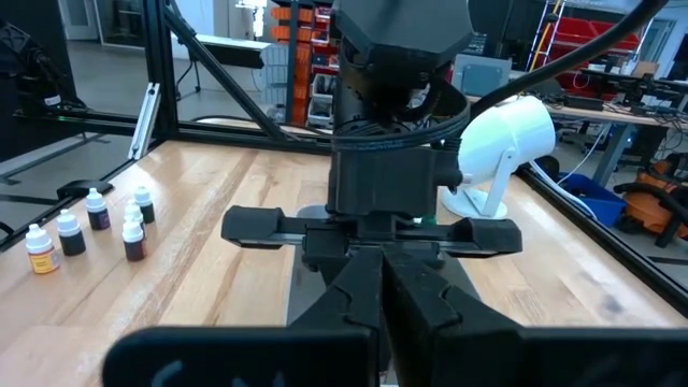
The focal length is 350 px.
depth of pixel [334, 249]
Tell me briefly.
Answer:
Maybe 0.20 metres.
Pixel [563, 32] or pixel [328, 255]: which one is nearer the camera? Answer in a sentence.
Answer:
Pixel [328, 255] is nearer.
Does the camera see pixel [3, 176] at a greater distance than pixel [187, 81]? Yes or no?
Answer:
no
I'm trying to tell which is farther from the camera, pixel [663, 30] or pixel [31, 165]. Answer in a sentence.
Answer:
My answer is pixel [663, 30].
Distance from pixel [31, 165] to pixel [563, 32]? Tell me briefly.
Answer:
roughly 4.72 metres
